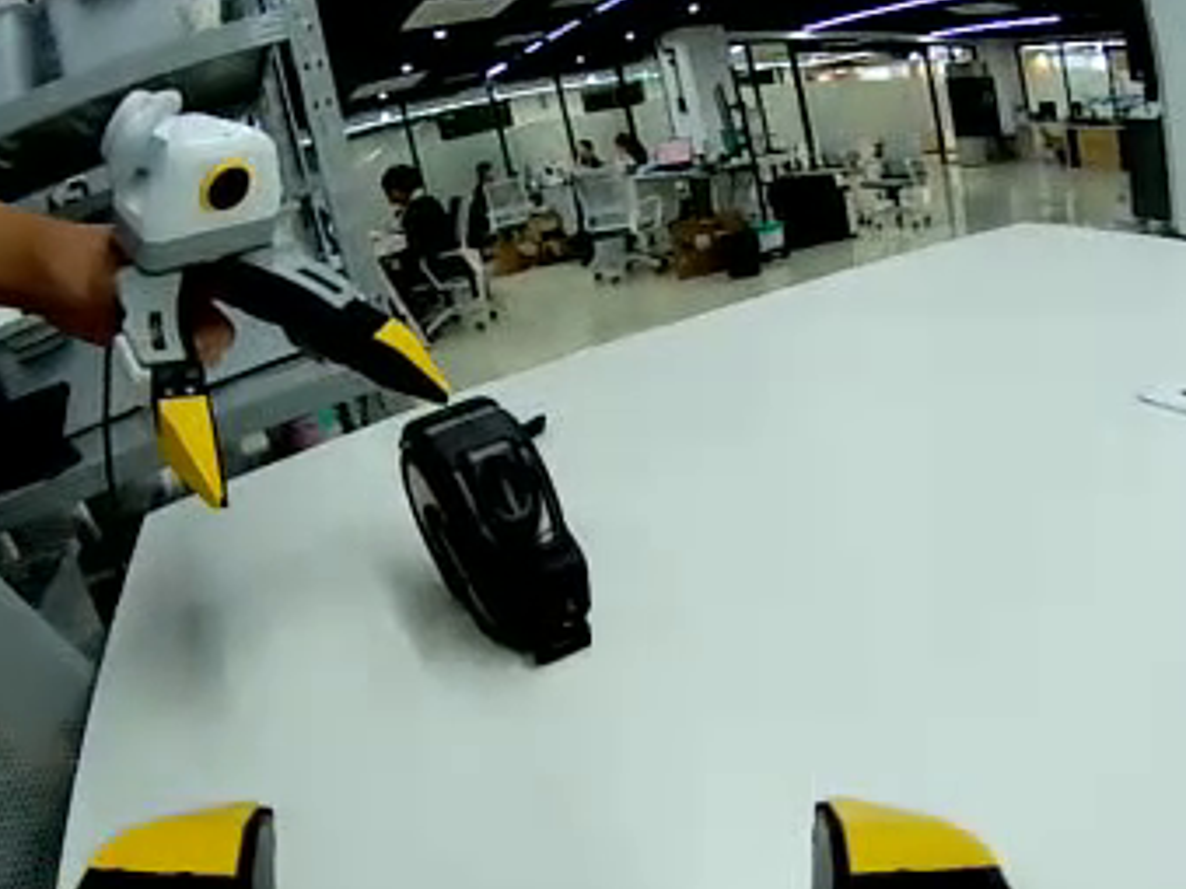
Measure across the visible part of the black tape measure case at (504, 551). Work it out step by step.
Physical span ≈ 10.4 cm
Edge pixels: (444, 407), (549, 659)
Apparent span = √((549 - 444)² + (659 - 407)²) = 273 px
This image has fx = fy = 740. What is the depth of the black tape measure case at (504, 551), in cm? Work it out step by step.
Distance = focal length × physical span / apparent span = 740 × 10.4 / 273 = 28.2 cm
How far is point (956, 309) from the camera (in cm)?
55.4
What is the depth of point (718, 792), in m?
0.190
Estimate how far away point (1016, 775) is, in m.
0.160
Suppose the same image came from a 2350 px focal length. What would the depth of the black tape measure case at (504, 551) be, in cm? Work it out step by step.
Distance = focal length × physical span / apparent span = 2350 × 10.4 / 273 = 89.5 cm
